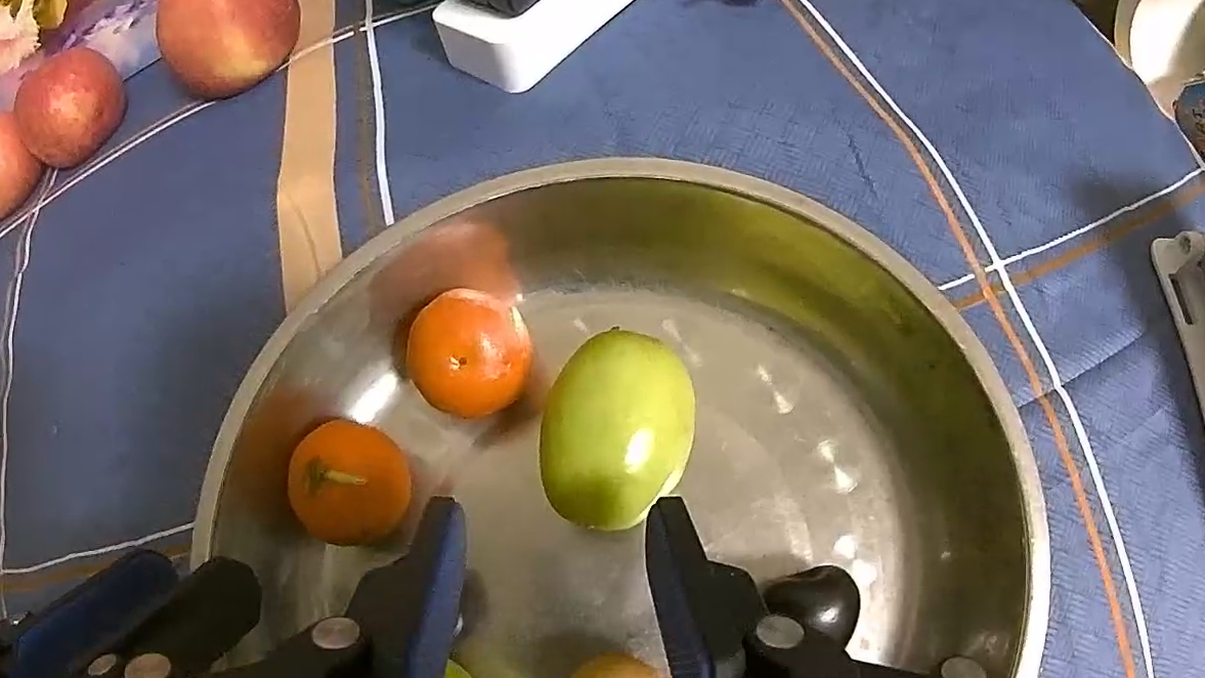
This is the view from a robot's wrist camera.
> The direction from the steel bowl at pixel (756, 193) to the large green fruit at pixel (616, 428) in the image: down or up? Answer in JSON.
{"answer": "down"}
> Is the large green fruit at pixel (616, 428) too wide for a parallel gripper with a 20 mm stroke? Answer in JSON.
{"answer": true}
